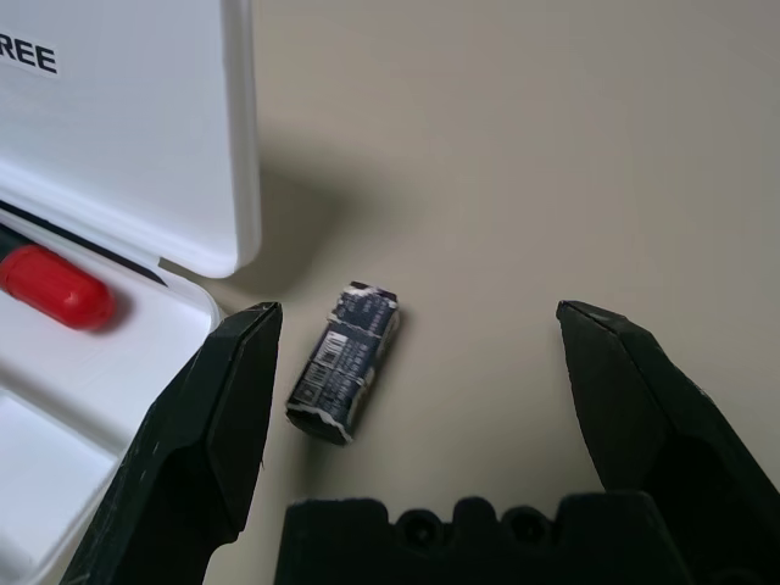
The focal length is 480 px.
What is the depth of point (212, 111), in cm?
11.2
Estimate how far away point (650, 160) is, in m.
0.169
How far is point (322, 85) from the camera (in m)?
0.200
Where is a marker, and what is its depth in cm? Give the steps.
Pixel: (37, 277)
Edge pixels: (35, 307), (62, 258)
Apparent span = √((62 - 35)² + (307 - 258)²) = 56 px
True span ≈ 1.6 cm
Depth = focal length · true span / apparent span = 480 · 1.6 / 56 = 13.7 cm
